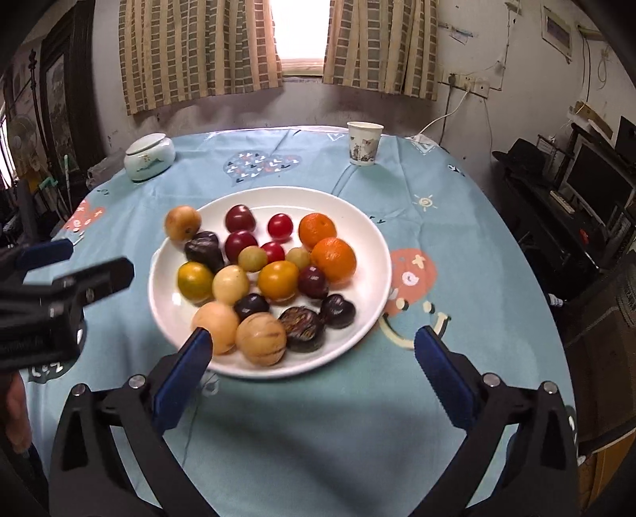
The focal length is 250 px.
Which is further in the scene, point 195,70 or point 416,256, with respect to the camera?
point 195,70

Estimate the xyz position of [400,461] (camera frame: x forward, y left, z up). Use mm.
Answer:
(131, -66, -155)

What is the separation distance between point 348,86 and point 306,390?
1114 mm

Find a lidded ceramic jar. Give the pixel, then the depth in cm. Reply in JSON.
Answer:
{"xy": [148, 157], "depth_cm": 41.9}

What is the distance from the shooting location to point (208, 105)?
0.95 meters

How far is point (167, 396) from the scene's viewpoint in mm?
63

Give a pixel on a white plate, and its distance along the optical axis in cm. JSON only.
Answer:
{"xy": [278, 193], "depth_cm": 32.8}

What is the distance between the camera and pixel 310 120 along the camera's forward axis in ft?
3.29

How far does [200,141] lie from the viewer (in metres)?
0.58

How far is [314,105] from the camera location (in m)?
0.95

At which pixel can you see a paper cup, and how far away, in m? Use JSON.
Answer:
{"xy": [364, 143], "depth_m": 0.426}

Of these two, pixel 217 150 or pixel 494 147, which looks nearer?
pixel 217 150

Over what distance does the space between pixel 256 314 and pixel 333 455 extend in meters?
0.13

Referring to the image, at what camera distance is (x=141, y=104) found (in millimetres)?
847

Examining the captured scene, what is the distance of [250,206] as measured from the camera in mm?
323

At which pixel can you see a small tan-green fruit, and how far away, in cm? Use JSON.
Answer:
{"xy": [252, 259], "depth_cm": 22.6}

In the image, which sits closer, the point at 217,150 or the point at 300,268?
the point at 300,268

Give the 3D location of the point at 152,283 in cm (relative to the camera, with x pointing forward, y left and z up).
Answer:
(20.9, 16.5, -2.4)

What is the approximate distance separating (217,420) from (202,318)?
0.286ft

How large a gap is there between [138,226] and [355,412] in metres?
0.40

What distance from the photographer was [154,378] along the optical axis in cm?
6.6

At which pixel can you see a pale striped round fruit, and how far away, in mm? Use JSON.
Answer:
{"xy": [260, 338], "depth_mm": 166}
